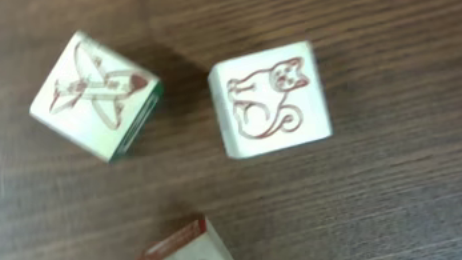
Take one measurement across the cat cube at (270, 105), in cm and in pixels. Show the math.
Actual size ≈ 3.0 cm
Edge pixels: (257, 52), (281, 148)
Apparent size = sqrt((281 - 257)^2 + (148 - 52)^2) = 99 px
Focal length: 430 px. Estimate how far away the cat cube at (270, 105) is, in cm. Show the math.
Depth = focal length * actual size / apparent size = 430 * 3.0 / 99 = 13.0 cm
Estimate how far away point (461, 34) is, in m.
0.161
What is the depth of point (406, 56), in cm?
16.1
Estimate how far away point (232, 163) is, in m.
0.163
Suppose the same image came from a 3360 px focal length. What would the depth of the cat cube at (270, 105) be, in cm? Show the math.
Depth = focal length * actual size / apparent size = 3360 * 3.0 / 99 = 101.8 cm
